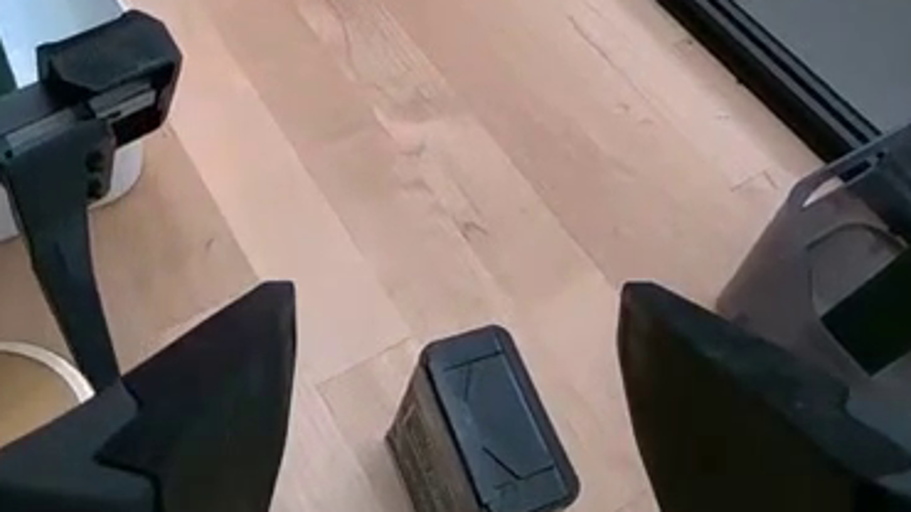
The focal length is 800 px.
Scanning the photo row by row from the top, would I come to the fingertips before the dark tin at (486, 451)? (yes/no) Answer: Yes.
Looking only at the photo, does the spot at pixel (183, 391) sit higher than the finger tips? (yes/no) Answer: No.
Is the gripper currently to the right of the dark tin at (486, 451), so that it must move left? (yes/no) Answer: No.
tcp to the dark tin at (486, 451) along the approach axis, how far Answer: 9.3 cm.
